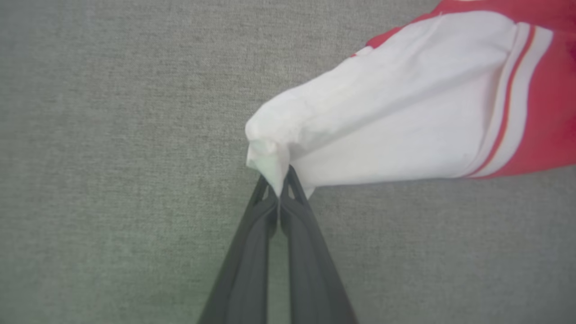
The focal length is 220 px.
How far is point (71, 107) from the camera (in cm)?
11.5
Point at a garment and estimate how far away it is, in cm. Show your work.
Pixel: (444, 105)
Opposite edges: (406, 25), (419, 178)
Apparent size = √((419 − 406)² + (178 − 25)²) = 154 px
Physical size ≈ 8.1 cm
Depth = focal length × physical size ÷ apparent size = 220 × 8.1 ÷ 154 = 11.6 cm
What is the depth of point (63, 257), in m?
0.104
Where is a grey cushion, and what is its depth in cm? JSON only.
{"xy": [138, 78], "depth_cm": 11.9}
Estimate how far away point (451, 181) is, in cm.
11.9
